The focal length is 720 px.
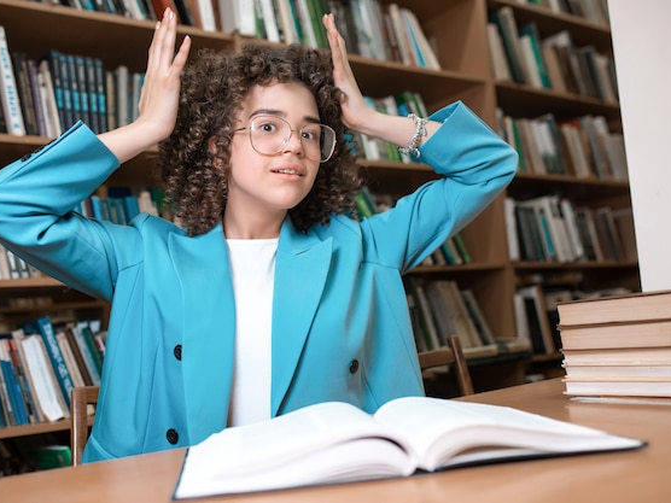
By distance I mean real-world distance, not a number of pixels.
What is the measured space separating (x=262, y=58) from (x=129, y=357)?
0.68m

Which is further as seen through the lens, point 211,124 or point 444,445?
point 211,124

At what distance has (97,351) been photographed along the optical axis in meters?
2.17

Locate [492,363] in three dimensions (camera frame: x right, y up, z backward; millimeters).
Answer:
(619, -442, -2837)

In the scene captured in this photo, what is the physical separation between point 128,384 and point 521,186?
274 centimetres

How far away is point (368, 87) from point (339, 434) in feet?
8.53

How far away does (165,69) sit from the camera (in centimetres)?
143

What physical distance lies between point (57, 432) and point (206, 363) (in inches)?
52.6

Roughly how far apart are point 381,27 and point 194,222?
1.76 metres

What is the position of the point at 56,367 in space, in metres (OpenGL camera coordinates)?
(-0.82, -0.34, -2.09)

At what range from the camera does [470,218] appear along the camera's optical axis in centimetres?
157

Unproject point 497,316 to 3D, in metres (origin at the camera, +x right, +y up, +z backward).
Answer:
(0.71, -0.28, -3.14)

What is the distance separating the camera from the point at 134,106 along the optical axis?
232 centimetres

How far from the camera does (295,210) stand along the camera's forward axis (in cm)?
162

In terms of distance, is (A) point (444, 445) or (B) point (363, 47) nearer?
(A) point (444, 445)

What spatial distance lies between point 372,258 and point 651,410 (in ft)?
2.18

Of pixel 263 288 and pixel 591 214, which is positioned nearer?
pixel 263 288

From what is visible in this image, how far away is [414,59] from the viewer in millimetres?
3023

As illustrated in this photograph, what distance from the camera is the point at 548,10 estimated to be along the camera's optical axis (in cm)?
358

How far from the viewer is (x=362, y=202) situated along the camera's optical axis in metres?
2.77

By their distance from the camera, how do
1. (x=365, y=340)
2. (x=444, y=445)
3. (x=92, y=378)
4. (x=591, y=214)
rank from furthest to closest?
(x=591, y=214)
(x=92, y=378)
(x=365, y=340)
(x=444, y=445)

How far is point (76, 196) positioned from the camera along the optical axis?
1325 millimetres

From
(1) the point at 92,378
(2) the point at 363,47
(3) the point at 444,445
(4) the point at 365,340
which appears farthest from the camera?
(2) the point at 363,47
